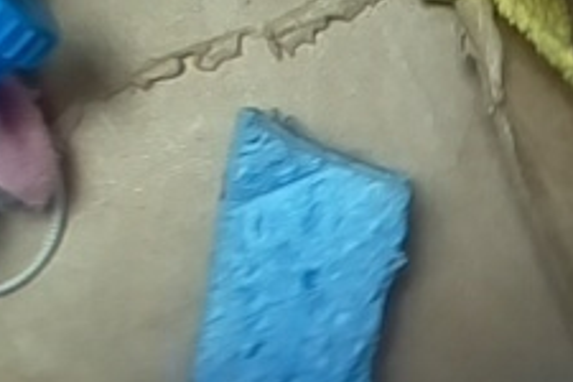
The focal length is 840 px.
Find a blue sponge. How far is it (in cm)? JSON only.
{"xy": [314, 222], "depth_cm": 12.1}
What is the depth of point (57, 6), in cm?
14.7
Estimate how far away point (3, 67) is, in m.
0.12
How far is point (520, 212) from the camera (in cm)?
13.8
